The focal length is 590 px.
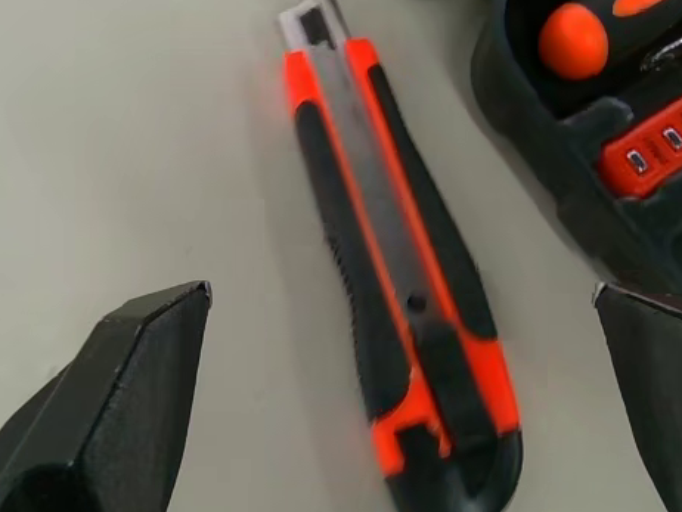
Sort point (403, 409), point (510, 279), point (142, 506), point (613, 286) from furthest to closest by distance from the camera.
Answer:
point (510, 279)
point (403, 409)
point (613, 286)
point (142, 506)

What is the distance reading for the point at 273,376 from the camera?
0.16 meters

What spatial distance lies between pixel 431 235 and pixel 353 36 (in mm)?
74

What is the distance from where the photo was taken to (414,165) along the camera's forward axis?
0.17m

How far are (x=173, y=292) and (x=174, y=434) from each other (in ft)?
0.07

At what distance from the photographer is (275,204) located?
0.17m

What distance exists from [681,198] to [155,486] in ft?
0.50

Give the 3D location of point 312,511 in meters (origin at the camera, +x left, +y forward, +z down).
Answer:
(0.007, 0.150, 0.066)

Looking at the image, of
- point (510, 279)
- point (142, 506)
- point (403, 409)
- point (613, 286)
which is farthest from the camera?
point (510, 279)

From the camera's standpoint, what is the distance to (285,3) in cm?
19.2

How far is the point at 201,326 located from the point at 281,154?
0.09 meters

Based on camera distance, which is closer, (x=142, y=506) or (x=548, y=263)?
(x=142, y=506)

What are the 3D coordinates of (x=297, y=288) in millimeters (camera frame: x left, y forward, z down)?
(12, 166, 9)

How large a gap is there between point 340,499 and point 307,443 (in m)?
0.02

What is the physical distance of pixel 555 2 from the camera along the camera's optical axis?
0.585 feet

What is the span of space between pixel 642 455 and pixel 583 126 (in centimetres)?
10.5

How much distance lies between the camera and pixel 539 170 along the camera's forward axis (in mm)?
172

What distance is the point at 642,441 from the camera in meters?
0.09

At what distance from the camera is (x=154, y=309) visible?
8.4 centimetres

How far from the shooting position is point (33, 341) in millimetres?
158

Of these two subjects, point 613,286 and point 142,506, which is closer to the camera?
point 142,506

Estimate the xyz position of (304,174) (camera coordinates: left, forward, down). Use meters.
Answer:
(0.011, 0.176, -0.024)

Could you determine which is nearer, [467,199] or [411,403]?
[411,403]
